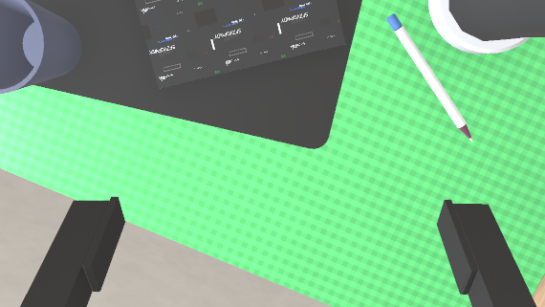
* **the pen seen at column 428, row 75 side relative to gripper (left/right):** right
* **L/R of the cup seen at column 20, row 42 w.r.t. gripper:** left
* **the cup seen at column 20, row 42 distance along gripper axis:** 26.6 cm
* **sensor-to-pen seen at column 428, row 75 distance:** 38.3 cm
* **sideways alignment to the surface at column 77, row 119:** left 17.7 cm
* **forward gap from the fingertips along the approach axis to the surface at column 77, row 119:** 24.0 cm
